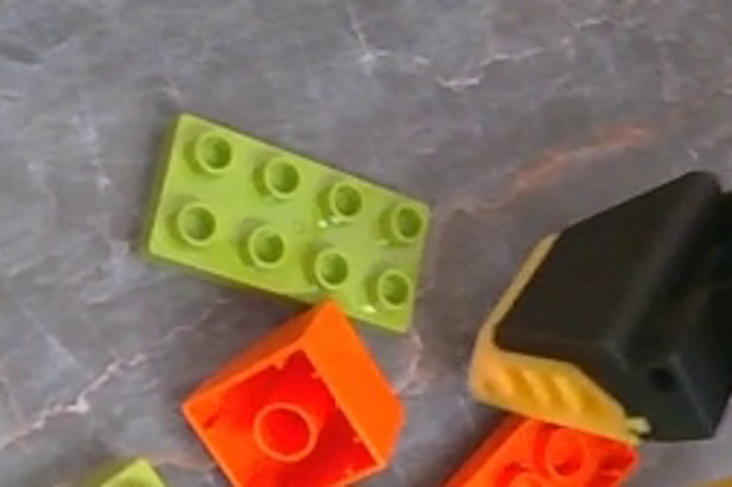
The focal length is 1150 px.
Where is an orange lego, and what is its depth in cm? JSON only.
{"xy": [301, 418], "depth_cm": 23.7}
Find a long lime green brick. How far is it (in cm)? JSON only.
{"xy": [243, 211], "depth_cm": 24.7}
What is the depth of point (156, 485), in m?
0.22
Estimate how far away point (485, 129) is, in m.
0.29
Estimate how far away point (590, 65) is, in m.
0.31
